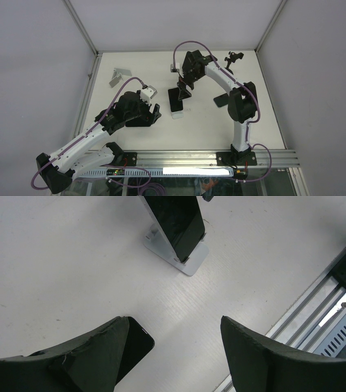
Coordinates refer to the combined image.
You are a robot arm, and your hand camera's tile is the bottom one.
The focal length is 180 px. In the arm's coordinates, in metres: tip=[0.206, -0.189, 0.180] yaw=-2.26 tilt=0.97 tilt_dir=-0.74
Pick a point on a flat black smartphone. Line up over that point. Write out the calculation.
Flat black smartphone: at (136, 345)
Going straight down, the gripper lands at: (167, 314)
Gap right in the picture ≈ -0.051 m
Gap up in the picture ≈ -0.051 m
Picture right, in the arm's axes = (cos(yaw), sin(yaw)) = (cos(-2.26), sin(-2.26)) = (-0.636, -0.772)
Picture up, in the arm's axes = (-sin(yaw), cos(yaw)) = (0.772, -0.636)
Move = gap right * picture right + gap up * picture up = -0.051 * (-0.636, -0.772) + (-0.051) * (0.772, -0.636) = (-0.007, 0.072) m
Target = tip + move = (0.206, -0.189) + (-0.007, 0.072) = (0.199, -0.117) m
Length of the move = sqrt((-0.007)^2 + 0.072^2) = 0.072 m
Lined up to begin with (within 0.02 m)? 0.072 >= 0.02, so no
